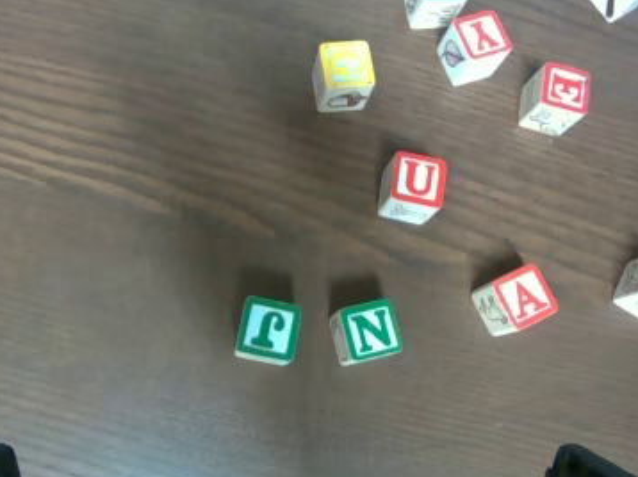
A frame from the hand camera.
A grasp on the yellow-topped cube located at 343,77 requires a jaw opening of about 3.6 cm.
